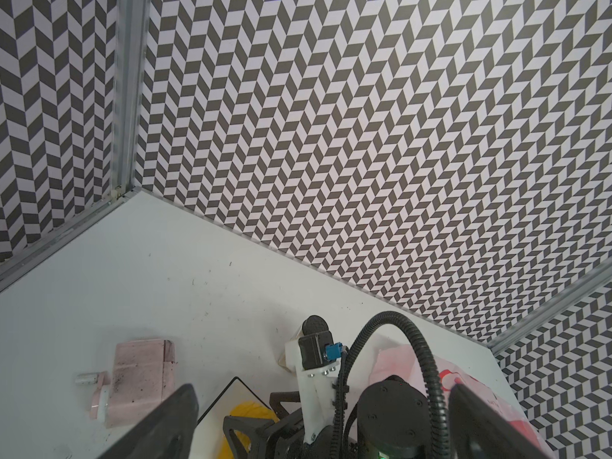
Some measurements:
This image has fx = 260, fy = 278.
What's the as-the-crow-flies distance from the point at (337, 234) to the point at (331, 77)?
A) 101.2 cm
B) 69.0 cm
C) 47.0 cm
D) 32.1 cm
D
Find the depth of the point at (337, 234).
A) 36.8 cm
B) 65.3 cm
B
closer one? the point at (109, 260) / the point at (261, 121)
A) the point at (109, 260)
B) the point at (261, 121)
A
